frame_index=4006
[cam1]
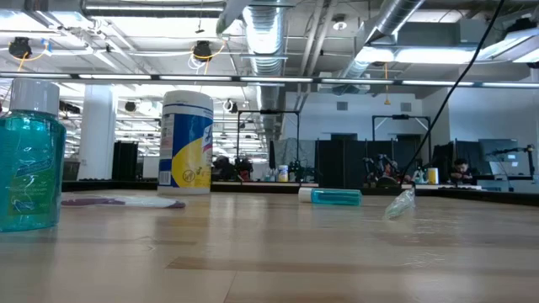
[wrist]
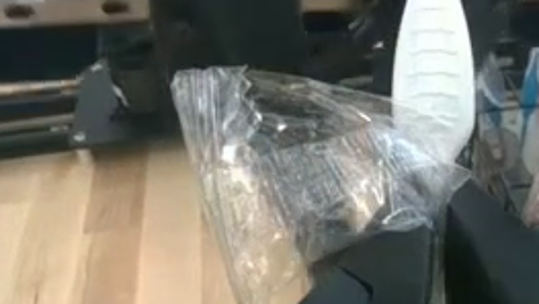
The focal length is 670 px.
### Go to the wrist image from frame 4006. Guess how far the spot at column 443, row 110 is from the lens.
11.1 centimetres.

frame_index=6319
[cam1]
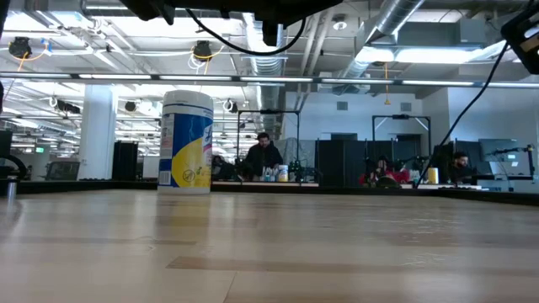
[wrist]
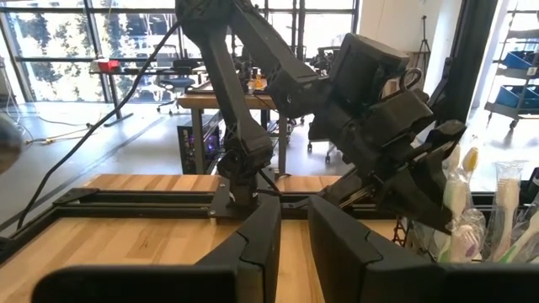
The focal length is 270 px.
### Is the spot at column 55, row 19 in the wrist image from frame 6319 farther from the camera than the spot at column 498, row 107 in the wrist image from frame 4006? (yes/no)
Yes.

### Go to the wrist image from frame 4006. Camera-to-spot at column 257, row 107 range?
12.6 centimetres.

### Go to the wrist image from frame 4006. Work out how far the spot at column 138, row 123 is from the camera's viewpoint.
58.8 centimetres.

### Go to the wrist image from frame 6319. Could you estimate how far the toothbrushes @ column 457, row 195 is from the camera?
26.0 centimetres.

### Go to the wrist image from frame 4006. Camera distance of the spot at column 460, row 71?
11.4 centimetres.

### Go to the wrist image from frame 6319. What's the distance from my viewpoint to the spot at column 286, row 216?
52.4 centimetres.

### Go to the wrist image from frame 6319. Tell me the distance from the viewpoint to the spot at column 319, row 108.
35.3 centimetres.

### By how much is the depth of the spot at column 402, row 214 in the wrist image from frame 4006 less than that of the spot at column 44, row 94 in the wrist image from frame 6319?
427.1 centimetres.

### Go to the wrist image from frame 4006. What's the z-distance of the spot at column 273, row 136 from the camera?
12.2 centimetres.

